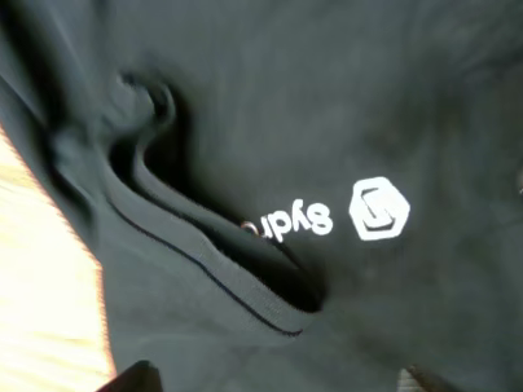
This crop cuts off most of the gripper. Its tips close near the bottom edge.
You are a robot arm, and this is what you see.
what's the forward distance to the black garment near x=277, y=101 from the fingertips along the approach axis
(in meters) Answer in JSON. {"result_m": 0.095}
